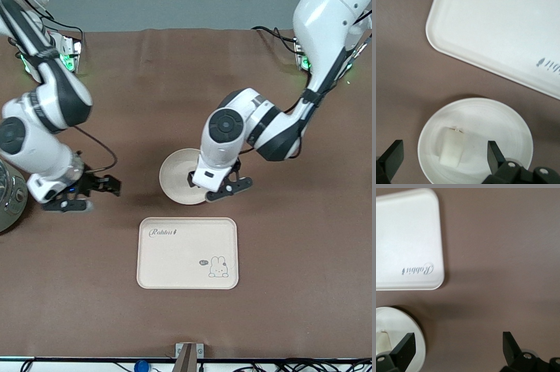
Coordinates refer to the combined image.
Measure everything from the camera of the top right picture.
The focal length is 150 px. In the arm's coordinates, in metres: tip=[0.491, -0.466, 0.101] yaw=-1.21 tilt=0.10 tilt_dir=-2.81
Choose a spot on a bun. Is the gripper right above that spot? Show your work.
Bun: pixel (452, 151)
Going straight down, the gripper lands at: (448, 118)
Error right in the picture ~ 0.005 m
Error up in the picture ~ -0.051 m
Picture right, in the arm's axes = (cos(yaw), sin(yaw)) = (cos(-1.21), sin(-1.21)) = (0.353, -0.936)
Picture up, in the arm's axes = (-sin(yaw), cos(yaw)) = (0.936, 0.353)
Move = error right * picture right + error up * picture up = 0.005 * (0.353, -0.936) + (-0.051) * (0.936, 0.353) = (-0.046, -0.023) m
New position = tip + move = (0.491, -0.466) + (-0.046, -0.023) = (0.445, -0.489) m
Distance to move = sqrt((-0.046)**2 + (-0.023)**2) = 0.051 m
Lined up (within 0.02 m)? 0.051 >= 0.02, so no
